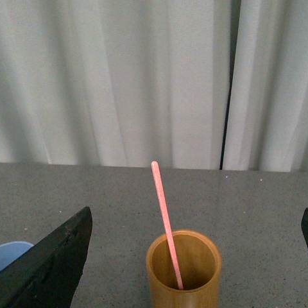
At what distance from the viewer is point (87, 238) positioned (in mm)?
97

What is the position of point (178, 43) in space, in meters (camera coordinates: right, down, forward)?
(0.050, -0.220, 0.509)

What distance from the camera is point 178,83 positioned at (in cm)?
55.0

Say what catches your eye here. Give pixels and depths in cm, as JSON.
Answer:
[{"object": "chopstick", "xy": [165, 224], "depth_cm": 29.3}, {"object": "holder", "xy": [156, 287], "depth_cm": 25.5}]

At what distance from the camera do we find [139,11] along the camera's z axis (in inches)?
19.66

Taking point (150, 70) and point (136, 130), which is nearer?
point (150, 70)

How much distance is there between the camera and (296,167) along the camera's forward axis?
0.648m

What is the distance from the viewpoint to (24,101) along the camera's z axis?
2.189ft

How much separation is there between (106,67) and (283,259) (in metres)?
0.490

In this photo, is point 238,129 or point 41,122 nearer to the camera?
point 238,129

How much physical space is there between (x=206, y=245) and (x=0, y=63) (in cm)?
63.1

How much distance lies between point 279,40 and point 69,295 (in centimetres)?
58.8

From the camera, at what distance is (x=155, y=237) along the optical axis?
0.464 m

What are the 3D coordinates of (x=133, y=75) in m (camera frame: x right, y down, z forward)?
(-0.044, -0.169, 0.555)

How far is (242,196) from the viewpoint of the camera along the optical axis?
546mm

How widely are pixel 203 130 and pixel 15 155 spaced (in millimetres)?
526

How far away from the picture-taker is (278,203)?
520 mm

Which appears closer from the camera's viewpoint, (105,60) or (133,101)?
(105,60)
